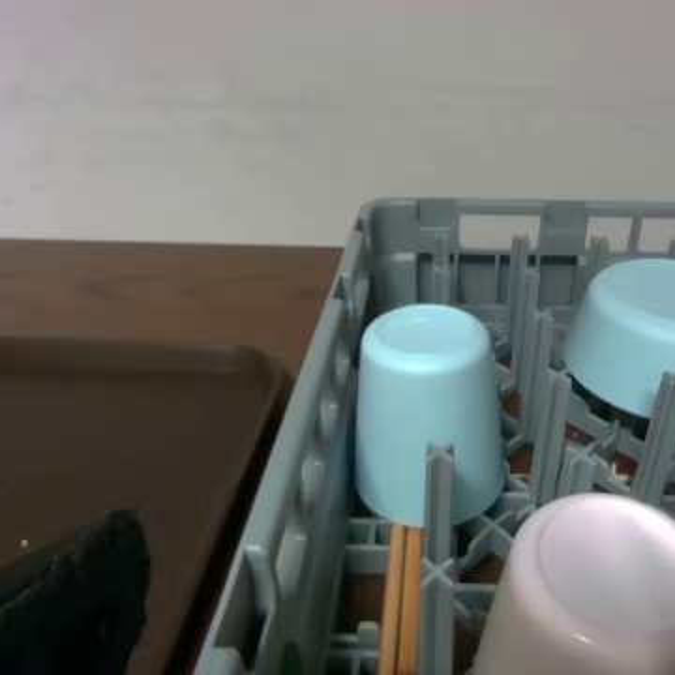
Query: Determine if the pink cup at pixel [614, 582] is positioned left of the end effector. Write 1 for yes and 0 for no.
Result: 0
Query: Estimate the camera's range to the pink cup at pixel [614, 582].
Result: 6.1 in
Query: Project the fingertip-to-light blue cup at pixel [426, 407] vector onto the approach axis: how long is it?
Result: 5.7 in
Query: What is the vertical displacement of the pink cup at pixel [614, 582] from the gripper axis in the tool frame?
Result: down: 2.0 in
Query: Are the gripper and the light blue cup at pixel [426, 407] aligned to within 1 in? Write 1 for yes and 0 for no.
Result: 0
